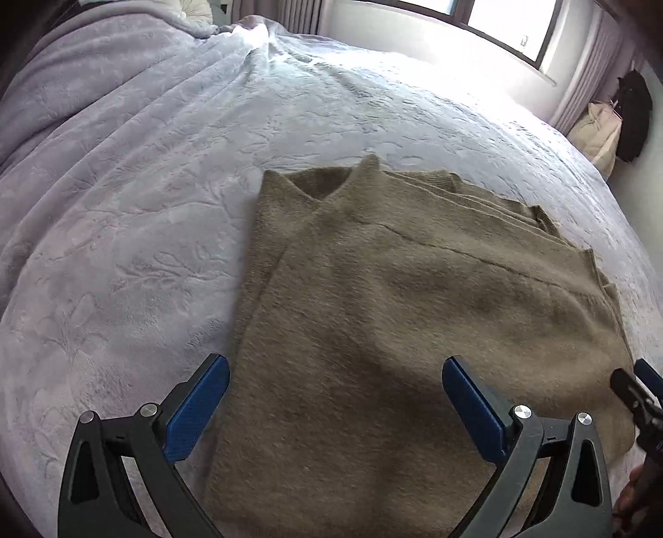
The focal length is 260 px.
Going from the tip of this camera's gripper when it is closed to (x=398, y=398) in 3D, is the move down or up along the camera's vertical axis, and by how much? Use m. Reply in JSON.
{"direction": "down", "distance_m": 0.023}

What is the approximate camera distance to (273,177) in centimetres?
18.9

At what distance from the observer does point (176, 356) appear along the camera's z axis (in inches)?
4.68

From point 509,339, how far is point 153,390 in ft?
0.728

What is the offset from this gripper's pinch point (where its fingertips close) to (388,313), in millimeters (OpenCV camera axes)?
(31, -18, 9)

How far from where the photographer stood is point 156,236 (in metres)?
0.159

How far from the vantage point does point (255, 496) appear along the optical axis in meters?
0.085

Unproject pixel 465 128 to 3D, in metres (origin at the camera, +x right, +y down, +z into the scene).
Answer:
(0.235, -0.275, 0.349)

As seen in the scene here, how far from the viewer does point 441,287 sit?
153 millimetres

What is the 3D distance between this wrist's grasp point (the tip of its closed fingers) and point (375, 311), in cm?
3.1

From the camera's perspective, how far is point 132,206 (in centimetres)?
17.2

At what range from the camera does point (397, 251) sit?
0.163 m

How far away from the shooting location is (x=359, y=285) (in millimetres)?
146

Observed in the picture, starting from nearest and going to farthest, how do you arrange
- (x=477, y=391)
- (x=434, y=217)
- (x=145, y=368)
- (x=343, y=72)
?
(x=477, y=391) → (x=145, y=368) → (x=434, y=217) → (x=343, y=72)

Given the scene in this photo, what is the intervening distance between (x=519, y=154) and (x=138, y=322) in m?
0.600

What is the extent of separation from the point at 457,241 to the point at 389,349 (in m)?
0.105

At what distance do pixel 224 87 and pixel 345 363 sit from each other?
519 mm

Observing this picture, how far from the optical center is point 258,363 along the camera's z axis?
12.2 centimetres

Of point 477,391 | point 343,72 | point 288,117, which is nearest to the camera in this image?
point 477,391

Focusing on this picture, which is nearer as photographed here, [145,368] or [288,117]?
[145,368]

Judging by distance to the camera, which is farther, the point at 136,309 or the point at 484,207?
the point at 484,207

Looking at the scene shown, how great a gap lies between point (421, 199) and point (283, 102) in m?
0.284

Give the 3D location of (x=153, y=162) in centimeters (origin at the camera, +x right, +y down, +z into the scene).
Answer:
(-20.2, -13.6, 21.3)

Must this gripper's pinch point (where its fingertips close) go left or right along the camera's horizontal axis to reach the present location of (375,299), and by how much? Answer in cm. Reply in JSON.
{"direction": "right", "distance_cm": 2.4}

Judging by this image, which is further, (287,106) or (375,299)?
(287,106)

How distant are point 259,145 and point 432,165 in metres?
0.192

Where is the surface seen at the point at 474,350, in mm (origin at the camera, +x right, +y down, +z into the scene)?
(84, 40, 132)
